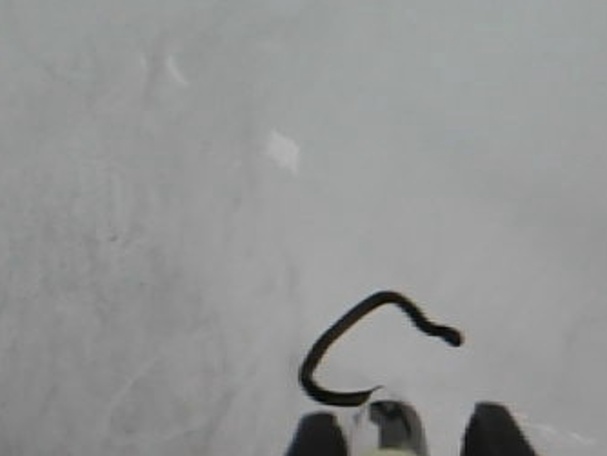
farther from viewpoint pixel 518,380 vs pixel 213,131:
pixel 213,131
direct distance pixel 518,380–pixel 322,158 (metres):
0.070
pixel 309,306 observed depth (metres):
0.210
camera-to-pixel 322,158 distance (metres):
0.215
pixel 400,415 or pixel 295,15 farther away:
pixel 295,15
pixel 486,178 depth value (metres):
0.206
